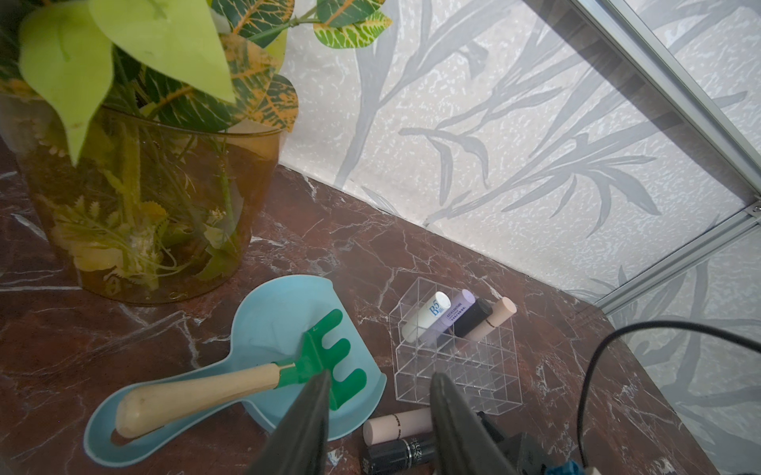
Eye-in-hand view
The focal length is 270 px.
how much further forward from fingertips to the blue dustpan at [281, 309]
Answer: 0.149 meters.
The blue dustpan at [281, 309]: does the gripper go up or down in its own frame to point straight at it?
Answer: Down.
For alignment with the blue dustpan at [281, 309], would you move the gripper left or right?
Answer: Left.
